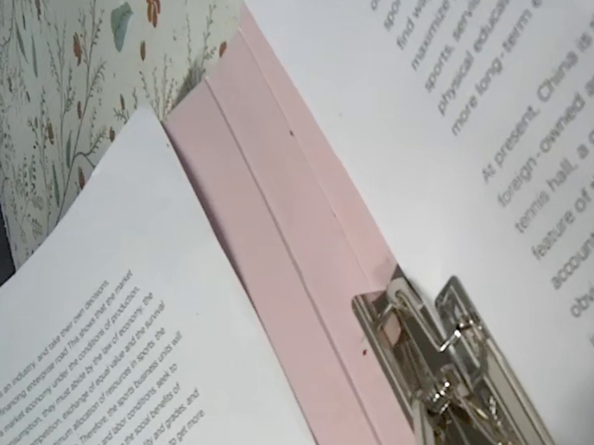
How far away does the surface at [43, 198] sit from the point where this was shot? No need to be exact. -> 538 mm
How far into the scene is the surface at [45, 125], counting from the camera? No need to be exact. -> 494 mm
Depth check: is the surface at [73, 401] in front of the surface at [480, 360] from the camera's point of view? -> no
The surface at [470, 78] — depth? No need to be exact. -> 120 mm
